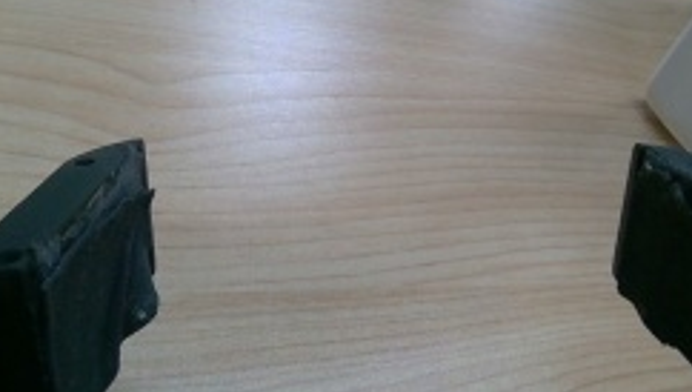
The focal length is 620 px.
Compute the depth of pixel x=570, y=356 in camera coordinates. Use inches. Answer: 6.3 inches or so.
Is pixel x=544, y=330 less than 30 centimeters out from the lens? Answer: Yes
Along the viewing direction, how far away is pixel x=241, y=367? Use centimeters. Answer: Estimated at 13.0 centimeters.
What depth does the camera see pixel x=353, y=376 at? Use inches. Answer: 5.4 inches or so.
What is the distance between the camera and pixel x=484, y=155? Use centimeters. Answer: Estimated at 20.7 centimeters.
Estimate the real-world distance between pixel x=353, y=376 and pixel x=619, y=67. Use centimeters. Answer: 21.8 centimeters or so.
